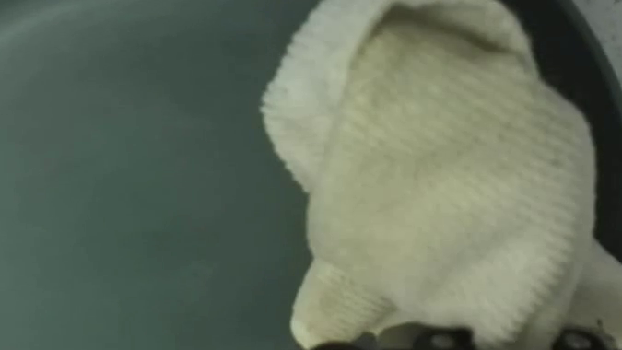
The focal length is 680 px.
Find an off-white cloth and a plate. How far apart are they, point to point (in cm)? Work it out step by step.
Off-white cloth: pixel (435, 147), depth ≈ 13.4 cm
Plate: pixel (29, 204), depth ≈ 19.2 cm
Gap across the image ≈ 10.7 cm
Depth gap = 19.2 − 13.4 = 5.8 cm
Total distance = √(gap across the image² + depth gap²) = √(10.7² + 5.8²) = 12.2 cm
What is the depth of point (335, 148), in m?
0.141
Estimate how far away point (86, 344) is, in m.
0.219
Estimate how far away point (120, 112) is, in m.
0.181
